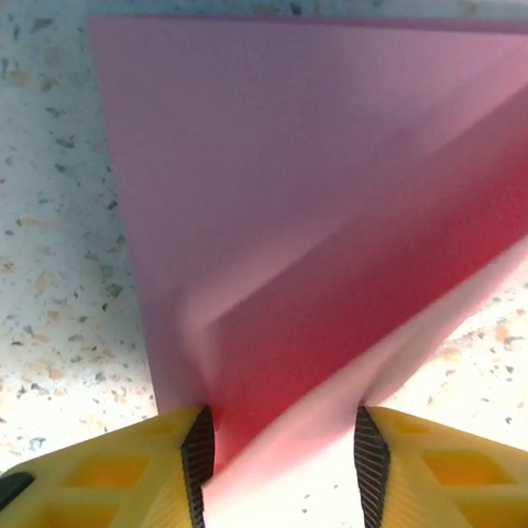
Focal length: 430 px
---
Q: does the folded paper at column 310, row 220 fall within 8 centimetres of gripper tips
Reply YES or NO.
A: YES.
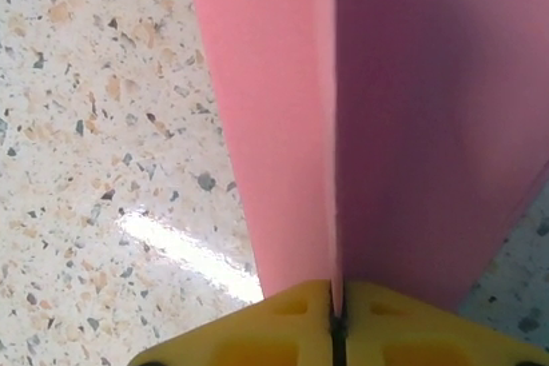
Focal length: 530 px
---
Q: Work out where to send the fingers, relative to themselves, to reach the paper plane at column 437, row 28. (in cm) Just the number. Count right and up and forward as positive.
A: [+1.6, +4.6, +1.7]
